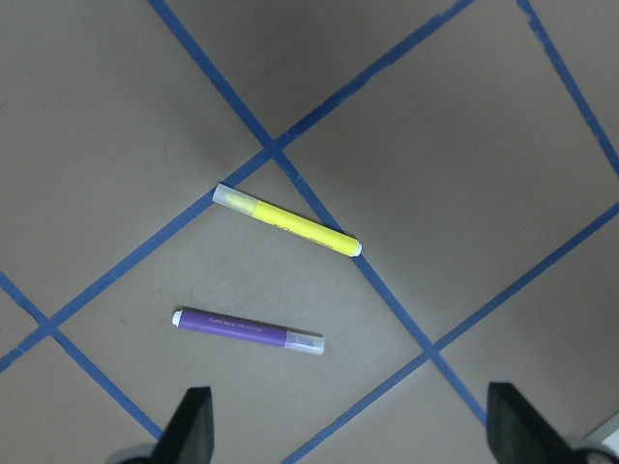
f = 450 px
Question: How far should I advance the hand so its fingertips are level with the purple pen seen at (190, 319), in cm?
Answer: 21.6 cm

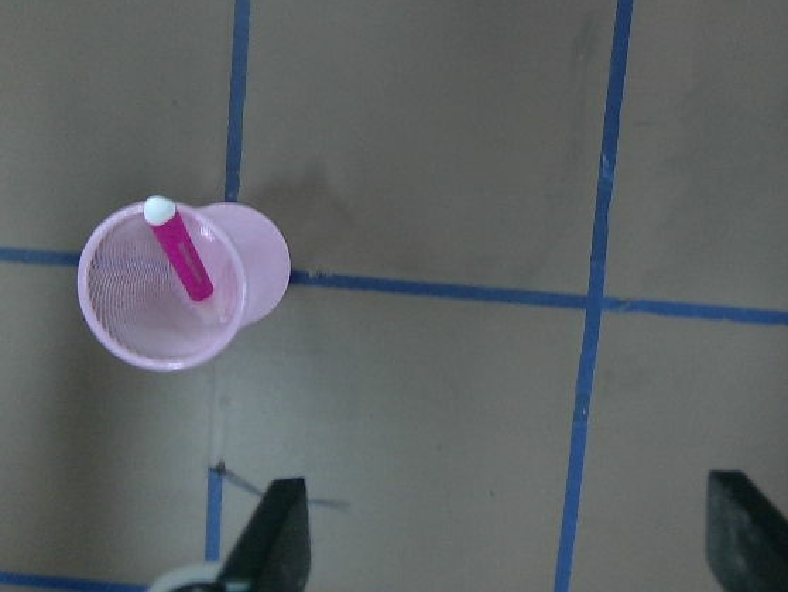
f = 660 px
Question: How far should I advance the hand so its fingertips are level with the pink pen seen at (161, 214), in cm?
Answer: 16.8 cm

